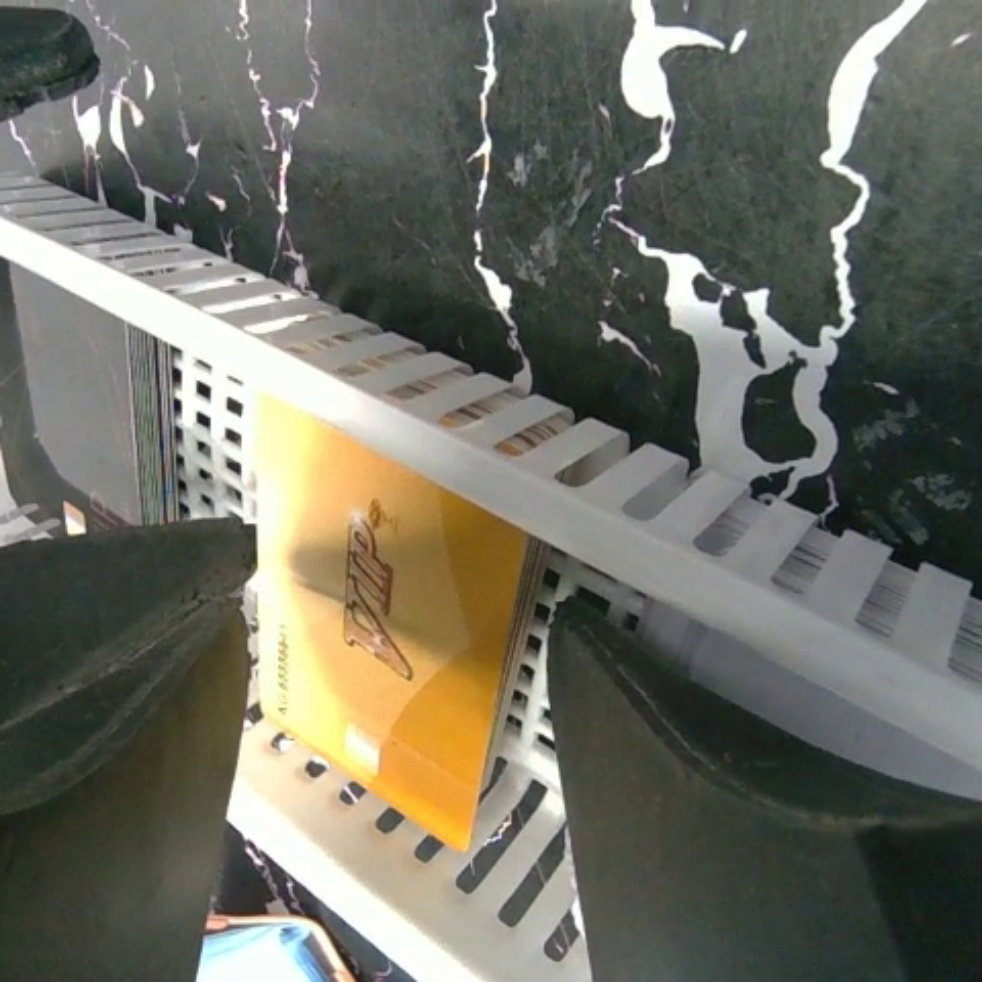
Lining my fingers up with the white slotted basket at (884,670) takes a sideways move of 5 centimetres right.
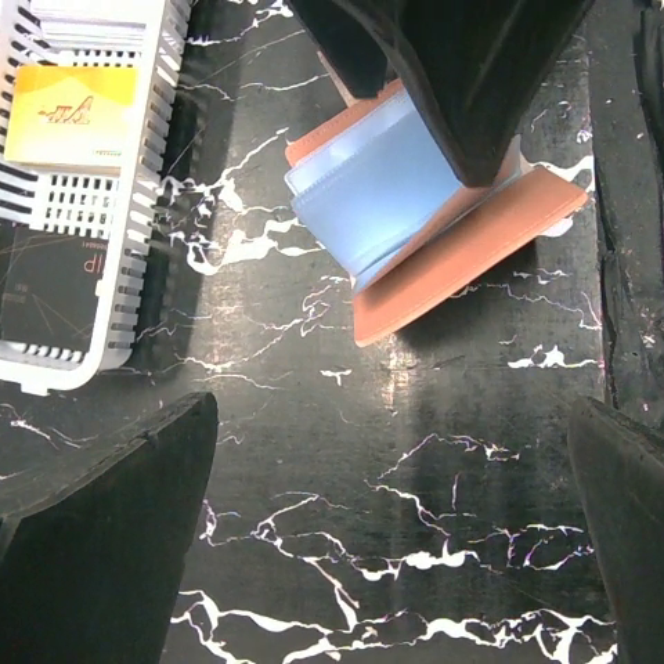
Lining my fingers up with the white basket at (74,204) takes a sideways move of 18 centimetres left.
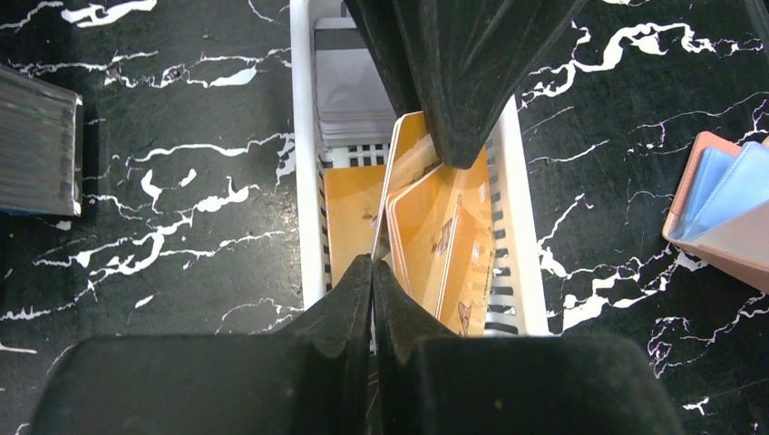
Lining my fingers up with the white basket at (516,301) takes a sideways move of 7 centimetres right.
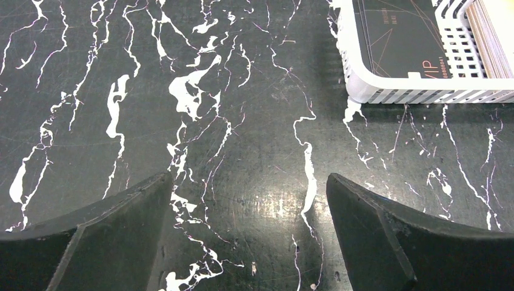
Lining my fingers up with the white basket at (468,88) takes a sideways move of 13 centimetres right.
